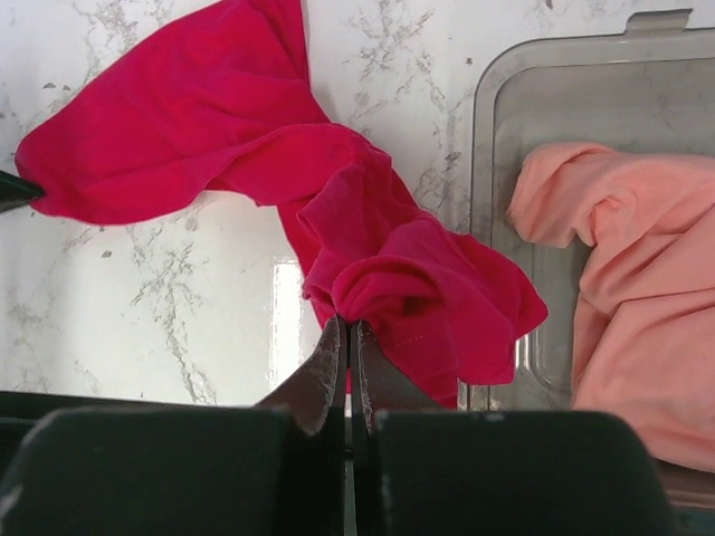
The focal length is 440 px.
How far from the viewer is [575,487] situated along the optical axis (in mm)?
30

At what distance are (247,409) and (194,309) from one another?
398 mm

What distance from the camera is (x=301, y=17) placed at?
0.391 metres

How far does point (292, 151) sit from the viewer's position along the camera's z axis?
0.335 m

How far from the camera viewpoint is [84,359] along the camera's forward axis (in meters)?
0.423

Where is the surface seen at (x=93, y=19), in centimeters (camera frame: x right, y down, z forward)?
(-26.0, -24.8, 42.9)

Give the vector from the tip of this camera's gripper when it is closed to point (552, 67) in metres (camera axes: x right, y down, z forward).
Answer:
(0.129, -0.151, 0.131)

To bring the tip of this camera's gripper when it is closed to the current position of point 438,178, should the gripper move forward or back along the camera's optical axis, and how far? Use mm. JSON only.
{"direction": "forward", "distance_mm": 225}

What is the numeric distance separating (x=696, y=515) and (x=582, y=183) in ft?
0.863

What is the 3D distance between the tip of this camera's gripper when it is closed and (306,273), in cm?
23.4

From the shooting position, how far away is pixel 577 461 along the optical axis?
32 mm

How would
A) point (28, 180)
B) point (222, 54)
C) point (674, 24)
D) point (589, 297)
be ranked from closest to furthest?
1. point (674, 24)
2. point (589, 297)
3. point (222, 54)
4. point (28, 180)

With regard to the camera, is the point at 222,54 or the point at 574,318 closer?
the point at 574,318

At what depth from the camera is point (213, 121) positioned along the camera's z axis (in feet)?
1.243

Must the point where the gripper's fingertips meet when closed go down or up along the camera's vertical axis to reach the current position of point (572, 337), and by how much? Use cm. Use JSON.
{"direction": "down", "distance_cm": 3.5}

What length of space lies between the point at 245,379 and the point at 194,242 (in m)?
0.135

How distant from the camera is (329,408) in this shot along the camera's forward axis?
0.076m

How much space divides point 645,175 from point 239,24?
0.350 metres

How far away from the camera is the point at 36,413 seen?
1.415 ft

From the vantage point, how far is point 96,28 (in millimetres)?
428

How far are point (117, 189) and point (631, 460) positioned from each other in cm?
45.6

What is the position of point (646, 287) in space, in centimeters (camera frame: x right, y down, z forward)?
(21.0, 1.3, 31.2)

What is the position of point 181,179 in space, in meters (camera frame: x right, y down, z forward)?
(-0.158, -0.082, 0.396)

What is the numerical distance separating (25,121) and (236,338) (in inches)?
12.37

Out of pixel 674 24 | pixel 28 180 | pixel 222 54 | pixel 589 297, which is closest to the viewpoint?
pixel 674 24

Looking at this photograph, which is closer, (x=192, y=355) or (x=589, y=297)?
(x=589, y=297)

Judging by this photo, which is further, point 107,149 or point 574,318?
point 107,149
